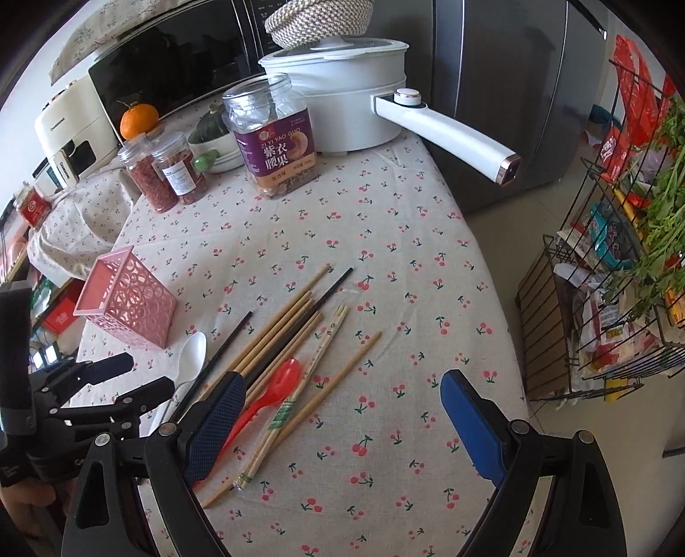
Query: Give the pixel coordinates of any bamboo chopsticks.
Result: (278,330)
